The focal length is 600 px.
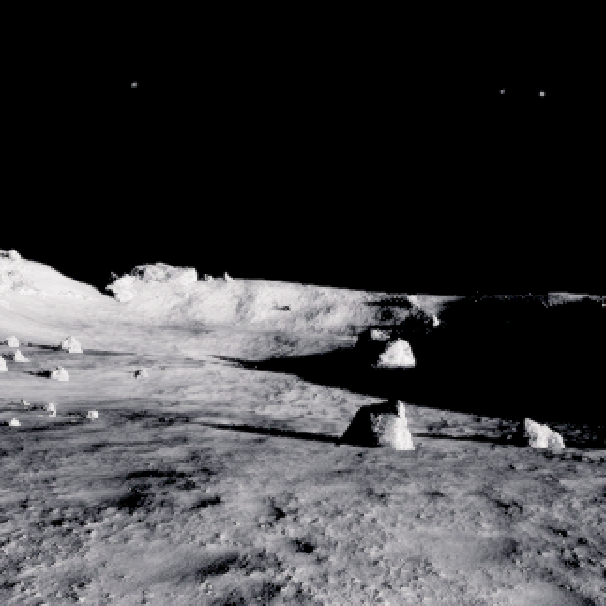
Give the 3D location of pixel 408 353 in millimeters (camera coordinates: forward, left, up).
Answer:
(43064, -6967, -3809)

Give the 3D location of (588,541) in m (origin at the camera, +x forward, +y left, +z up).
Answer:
(8.91, -3.93, -3.42)

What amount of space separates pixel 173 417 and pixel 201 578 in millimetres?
13238

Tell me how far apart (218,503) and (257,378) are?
30.8 meters

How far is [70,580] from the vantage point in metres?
5.54

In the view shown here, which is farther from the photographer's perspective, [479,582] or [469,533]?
[469,533]

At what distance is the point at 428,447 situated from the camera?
17.0m

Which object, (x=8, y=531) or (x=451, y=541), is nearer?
(x=8, y=531)

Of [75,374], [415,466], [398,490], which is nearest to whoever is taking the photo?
[398,490]

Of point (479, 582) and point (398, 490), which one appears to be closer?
point (479, 582)

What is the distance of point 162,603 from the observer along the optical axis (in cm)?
535

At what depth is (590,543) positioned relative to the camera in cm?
883

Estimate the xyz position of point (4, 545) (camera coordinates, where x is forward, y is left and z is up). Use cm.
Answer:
(620, 339, -277)

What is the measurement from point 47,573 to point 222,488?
4.13 metres

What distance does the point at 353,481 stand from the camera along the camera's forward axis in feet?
36.4

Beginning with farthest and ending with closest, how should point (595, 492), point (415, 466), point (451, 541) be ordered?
1. point (415, 466)
2. point (595, 492)
3. point (451, 541)

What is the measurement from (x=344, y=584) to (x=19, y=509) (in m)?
4.37

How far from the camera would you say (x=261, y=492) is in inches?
377

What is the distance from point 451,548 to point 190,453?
6.31 m

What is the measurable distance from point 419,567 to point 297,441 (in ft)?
28.5

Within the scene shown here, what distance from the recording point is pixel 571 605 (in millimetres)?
6671

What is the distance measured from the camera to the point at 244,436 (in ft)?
52.5

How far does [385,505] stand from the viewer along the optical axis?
9640 millimetres
